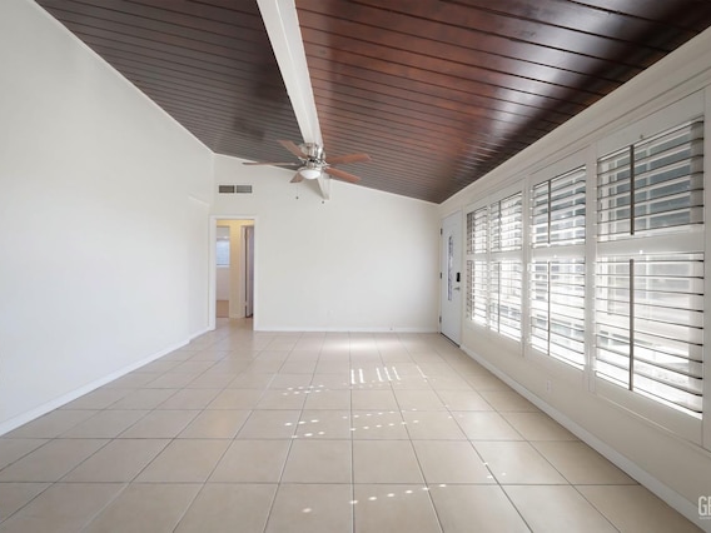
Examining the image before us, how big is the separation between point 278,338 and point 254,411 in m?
3.05

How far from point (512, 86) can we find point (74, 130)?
3.82 m

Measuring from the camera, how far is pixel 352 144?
177 inches

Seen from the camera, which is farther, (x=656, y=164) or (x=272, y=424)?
(x=272, y=424)

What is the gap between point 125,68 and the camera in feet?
12.0

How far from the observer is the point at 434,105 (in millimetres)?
3073

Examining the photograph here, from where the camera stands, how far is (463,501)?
200 cm

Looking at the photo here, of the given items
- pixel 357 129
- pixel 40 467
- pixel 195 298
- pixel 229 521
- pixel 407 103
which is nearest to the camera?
pixel 229 521

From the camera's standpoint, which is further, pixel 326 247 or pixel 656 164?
pixel 326 247

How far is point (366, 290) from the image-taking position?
6.86 meters

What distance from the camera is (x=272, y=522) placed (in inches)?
70.6

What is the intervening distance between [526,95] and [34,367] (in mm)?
4445

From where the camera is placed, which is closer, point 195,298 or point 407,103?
point 407,103

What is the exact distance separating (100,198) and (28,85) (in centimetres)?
111

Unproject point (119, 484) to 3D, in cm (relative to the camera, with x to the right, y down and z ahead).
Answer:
(-140, 130, 207)

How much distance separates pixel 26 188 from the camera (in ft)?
9.06

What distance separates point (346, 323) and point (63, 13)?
560 centimetres

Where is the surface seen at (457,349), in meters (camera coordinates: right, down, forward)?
(1.59, 1.30, 5.56)

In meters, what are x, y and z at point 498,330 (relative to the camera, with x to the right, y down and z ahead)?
(1.69, 0.76, 4.22)

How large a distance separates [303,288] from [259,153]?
8.43 ft

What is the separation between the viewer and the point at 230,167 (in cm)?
656

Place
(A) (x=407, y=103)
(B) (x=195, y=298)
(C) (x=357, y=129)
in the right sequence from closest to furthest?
1. (A) (x=407, y=103)
2. (C) (x=357, y=129)
3. (B) (x=195, y=298)

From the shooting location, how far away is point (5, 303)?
2.61 meters
